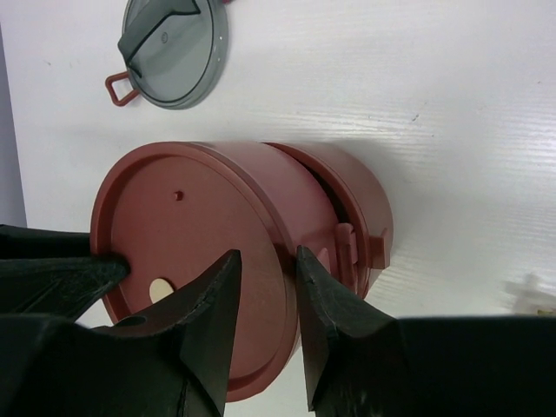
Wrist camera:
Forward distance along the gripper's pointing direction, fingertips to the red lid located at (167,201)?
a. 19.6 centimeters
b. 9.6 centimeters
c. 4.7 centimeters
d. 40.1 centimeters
c. 4.7 centimeters
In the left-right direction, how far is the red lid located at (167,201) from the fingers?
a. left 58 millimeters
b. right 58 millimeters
a. left 58 millimeters
